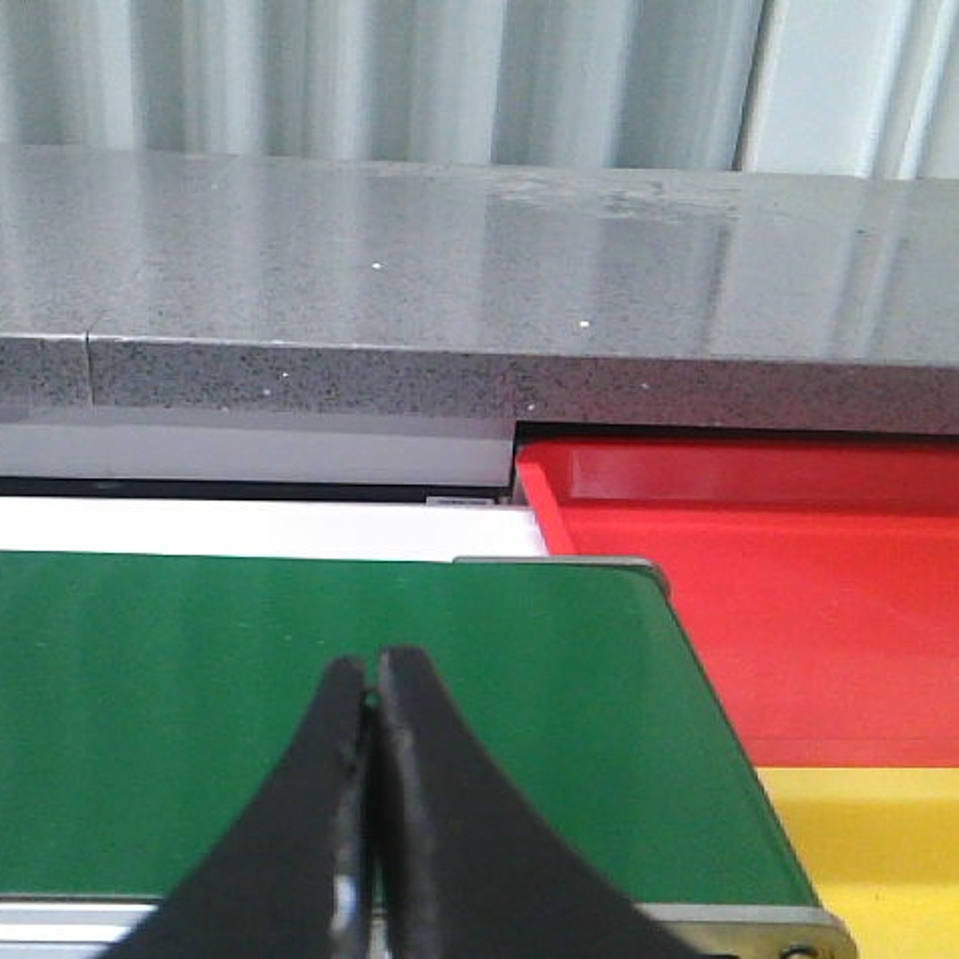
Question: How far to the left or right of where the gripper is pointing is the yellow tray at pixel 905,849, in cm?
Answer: 16.6 centimeters to the right

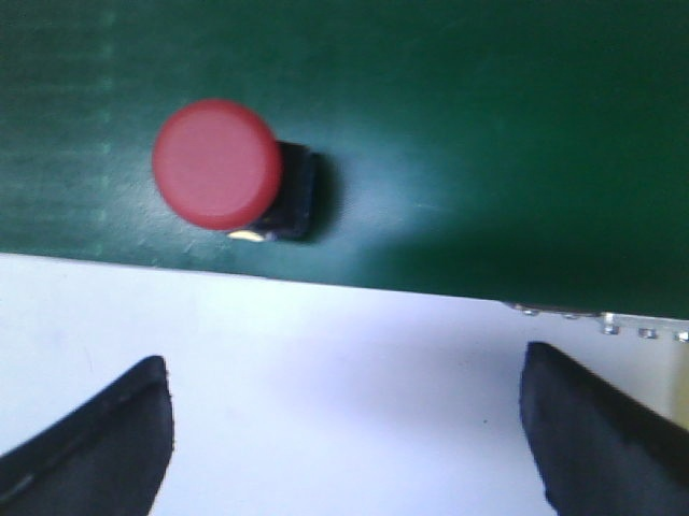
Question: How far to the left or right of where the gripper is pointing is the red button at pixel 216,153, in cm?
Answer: 3.8 centimeters to the left

